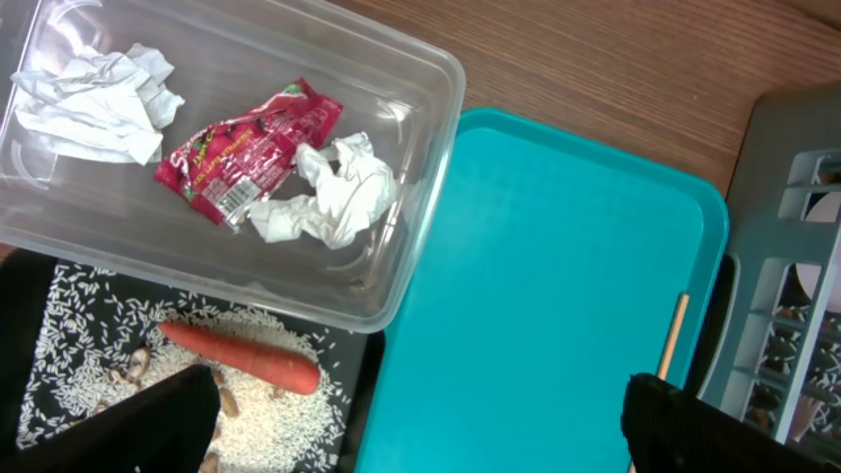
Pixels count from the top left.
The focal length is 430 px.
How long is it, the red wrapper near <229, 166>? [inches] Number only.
4.8
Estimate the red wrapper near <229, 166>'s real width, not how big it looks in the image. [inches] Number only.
2.3
